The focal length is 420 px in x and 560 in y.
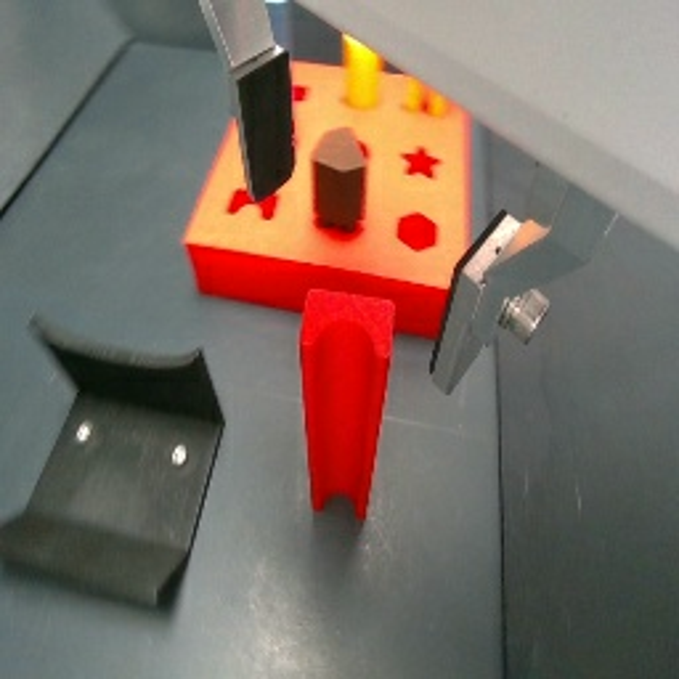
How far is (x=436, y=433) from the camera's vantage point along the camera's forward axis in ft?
1.038

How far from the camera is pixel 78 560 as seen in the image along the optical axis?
24.4 cm

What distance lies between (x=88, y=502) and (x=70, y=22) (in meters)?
0.486

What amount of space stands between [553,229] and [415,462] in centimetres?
23.5

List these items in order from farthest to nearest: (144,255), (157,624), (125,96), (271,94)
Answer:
(125,96) → (144,255) → (157,624) → (271,94)

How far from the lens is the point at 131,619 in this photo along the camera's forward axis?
0.849ft

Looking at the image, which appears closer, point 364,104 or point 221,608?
point 221,608

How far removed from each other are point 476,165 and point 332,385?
344mm

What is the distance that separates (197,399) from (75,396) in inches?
4.54

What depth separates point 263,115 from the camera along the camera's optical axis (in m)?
0.127

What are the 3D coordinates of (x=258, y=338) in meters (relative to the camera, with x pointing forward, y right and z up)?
(0.355, -0.062, 0.001)

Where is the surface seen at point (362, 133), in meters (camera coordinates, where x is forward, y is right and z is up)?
(0.403, 0.030, 0.151)

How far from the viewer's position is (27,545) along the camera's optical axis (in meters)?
0.249

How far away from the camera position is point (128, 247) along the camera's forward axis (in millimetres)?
403

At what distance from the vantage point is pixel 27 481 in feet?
0.979

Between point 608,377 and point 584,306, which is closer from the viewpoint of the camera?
point 608,377

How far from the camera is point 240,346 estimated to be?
352 mm

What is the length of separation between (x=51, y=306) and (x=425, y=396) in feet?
1.101

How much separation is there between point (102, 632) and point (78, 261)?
10.22 inches

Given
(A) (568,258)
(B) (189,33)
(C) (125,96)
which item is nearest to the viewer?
(A) (568,258)

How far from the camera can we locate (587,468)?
249 millimetres

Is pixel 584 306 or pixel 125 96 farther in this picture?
pixel 125 96

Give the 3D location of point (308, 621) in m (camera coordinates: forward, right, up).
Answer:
(0.259, -0.014, -0.133)
